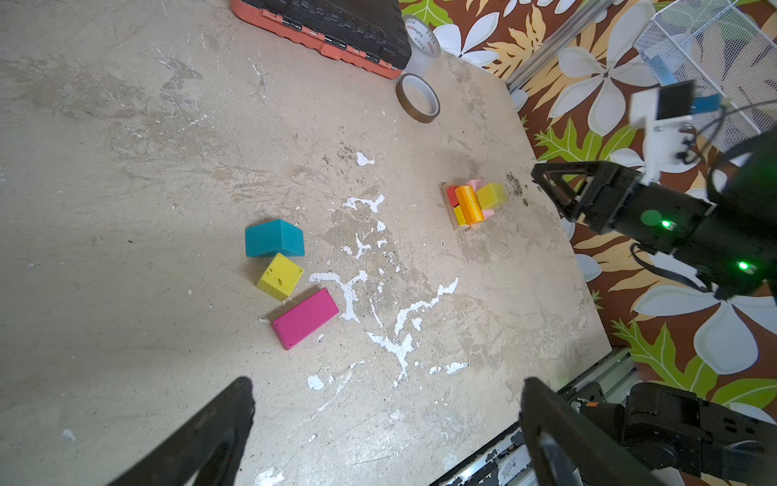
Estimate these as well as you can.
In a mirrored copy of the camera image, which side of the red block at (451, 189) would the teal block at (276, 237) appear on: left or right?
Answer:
right
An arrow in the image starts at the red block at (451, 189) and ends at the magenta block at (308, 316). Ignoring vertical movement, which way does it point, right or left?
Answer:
left
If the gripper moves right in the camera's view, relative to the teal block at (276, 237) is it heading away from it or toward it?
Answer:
away from it
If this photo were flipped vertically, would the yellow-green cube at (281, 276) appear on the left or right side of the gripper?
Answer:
left
